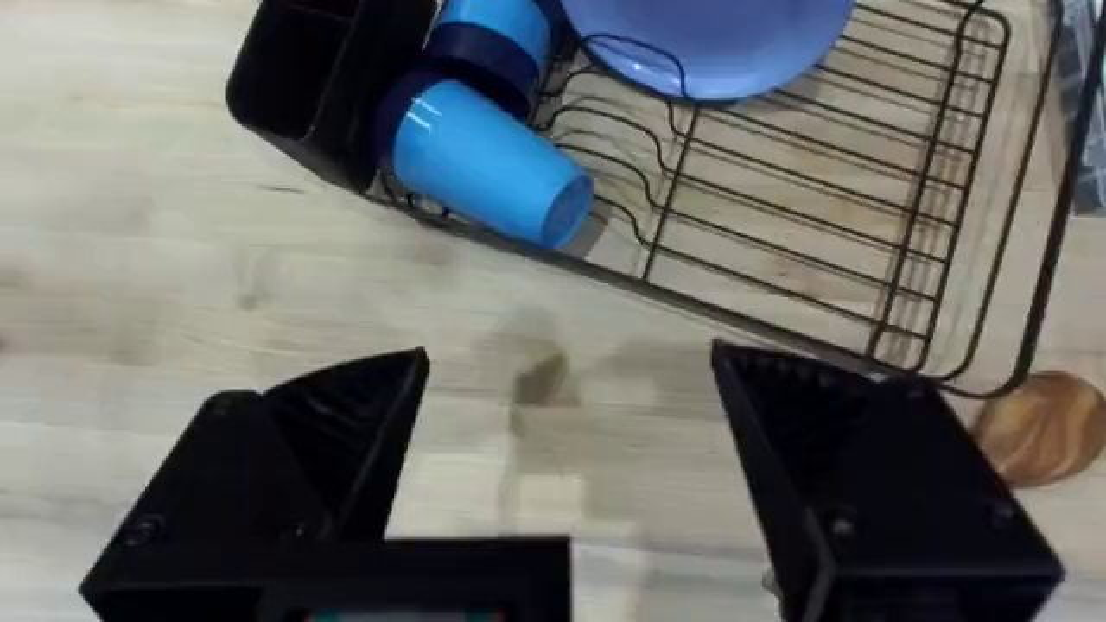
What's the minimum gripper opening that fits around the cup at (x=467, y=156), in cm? 6
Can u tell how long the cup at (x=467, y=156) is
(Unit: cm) 13
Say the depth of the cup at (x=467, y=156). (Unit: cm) 36
